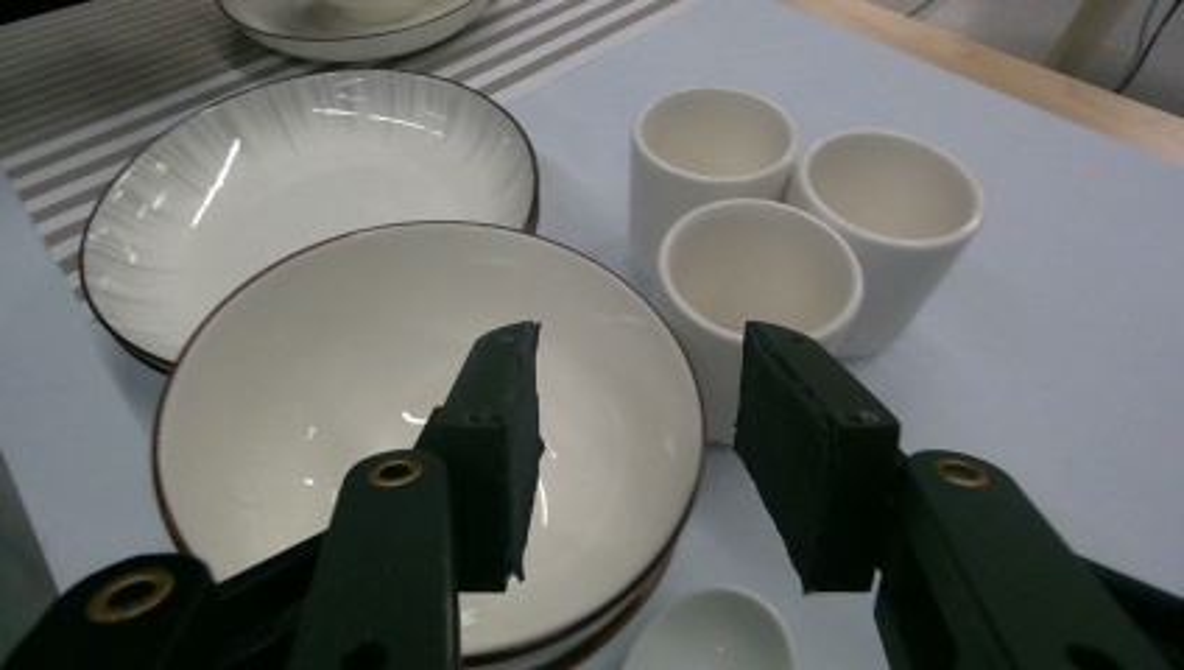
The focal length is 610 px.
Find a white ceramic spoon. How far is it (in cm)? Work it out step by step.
Location: (716, 632)
Edges: (646, 629), (786, 629)
Size in pixels = 786 - 646 = 140 px
Actual size ~ 3.9 cm
Distance = focal length * actual size / size in pixels = 610 * 3.9 / 140 = 17.0 cm
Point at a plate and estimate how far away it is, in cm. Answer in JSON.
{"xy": [330, 154], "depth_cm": 30.2}
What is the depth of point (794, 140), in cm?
22.2
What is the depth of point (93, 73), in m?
0.376
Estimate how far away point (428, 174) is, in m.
0.293
